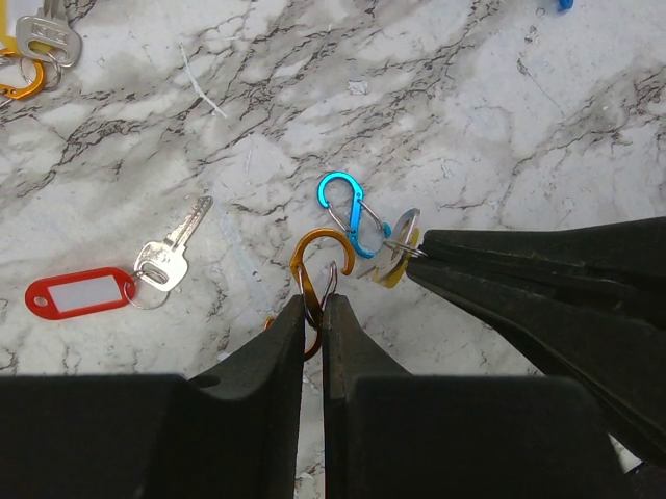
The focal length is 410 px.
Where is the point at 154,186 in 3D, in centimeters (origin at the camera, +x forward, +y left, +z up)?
(20.5, 9.2, 3.5)

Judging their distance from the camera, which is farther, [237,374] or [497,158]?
[497,158]

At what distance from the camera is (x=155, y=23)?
0.205 m

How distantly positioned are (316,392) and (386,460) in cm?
1.1

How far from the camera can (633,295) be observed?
0.220ft

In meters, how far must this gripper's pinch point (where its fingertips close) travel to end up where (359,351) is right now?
0.059

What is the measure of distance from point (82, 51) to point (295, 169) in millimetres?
119

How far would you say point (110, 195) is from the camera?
20.2 centimetres

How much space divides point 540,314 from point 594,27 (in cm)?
25.1

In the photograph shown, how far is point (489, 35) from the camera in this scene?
232mm

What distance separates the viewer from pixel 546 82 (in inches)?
9.36

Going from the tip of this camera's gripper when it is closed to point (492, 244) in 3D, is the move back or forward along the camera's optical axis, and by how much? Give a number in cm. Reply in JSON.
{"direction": "back", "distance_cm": 5.6}

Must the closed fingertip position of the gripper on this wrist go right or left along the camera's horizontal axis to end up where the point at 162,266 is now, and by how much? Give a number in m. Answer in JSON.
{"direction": "left", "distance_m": 0.081}

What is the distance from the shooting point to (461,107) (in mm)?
230

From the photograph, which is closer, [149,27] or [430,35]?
[149,27]

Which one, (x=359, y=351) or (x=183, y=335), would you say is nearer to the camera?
(x=359, y=351)

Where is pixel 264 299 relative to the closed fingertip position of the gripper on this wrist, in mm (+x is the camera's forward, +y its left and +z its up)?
(65, 30, -5)

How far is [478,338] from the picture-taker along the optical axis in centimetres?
23.1

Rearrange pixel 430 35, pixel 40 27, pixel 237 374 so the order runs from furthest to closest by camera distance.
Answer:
pixel 430 35 > pixel 40 27 > pixel 237 374

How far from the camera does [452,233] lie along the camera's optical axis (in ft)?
0.346

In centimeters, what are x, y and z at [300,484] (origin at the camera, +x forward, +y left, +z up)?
(8.1, 0.7, -4.6)

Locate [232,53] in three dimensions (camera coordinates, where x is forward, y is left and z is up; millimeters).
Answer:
(211, 54, 105)

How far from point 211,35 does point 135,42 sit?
0.124 feet

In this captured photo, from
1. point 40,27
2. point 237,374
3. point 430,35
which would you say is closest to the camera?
point 237,374

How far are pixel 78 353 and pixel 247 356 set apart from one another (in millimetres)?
157

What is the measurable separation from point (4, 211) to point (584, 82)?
0.323 metres

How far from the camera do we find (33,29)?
7.51 inches
